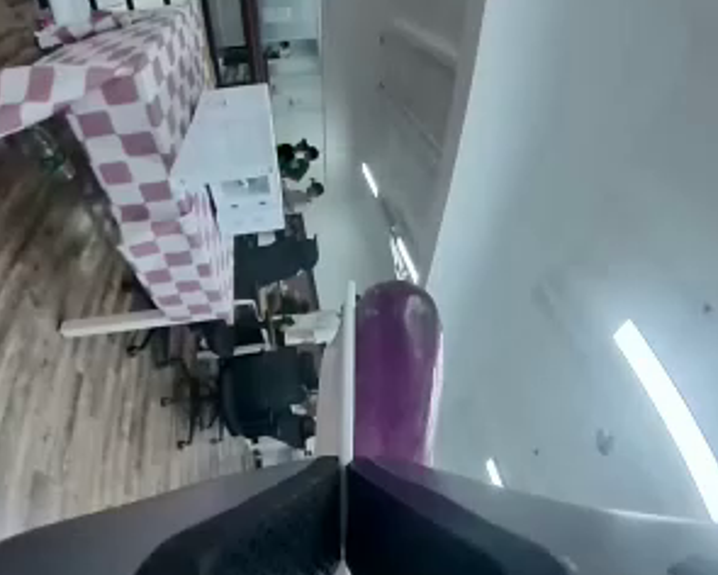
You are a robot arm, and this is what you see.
Tell which is farther away: the spot at pixel (x=468, y=257) or the spot at pixel (x=161, y=471).
the spot at pixel (x=468, y=257)
how far away is the spot at pixel (x=171, y=242) from the camera in this shot
Use feet. Round it. Spell it out.
three feet
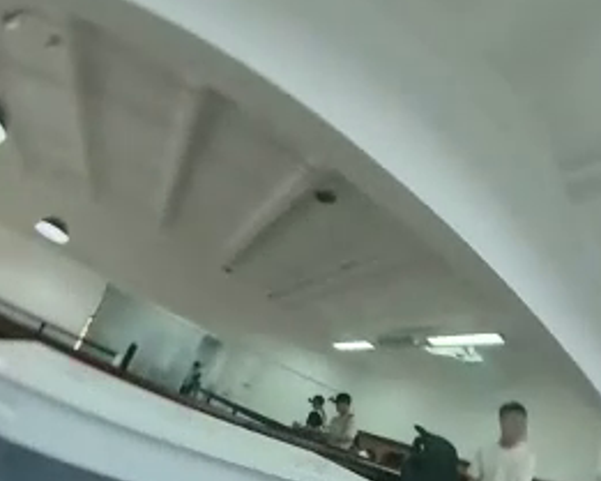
how far away is the spot at pixel (x=160, y=42) from the camera in this shot
Use feet. Round it. Spell it out.
five feet
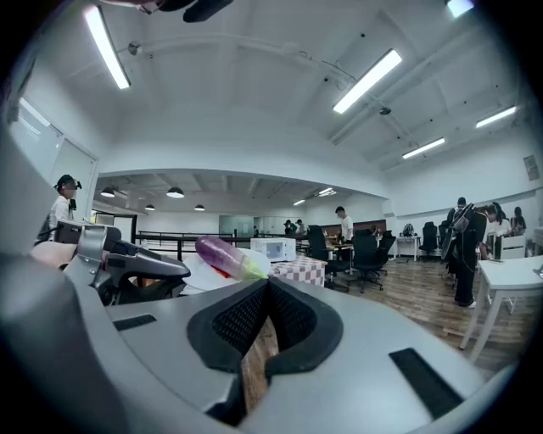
how far away is the spot at pixel (x=371, y=264) from the camera in this shot
Use feet. Round it. Spell it out.
six feet
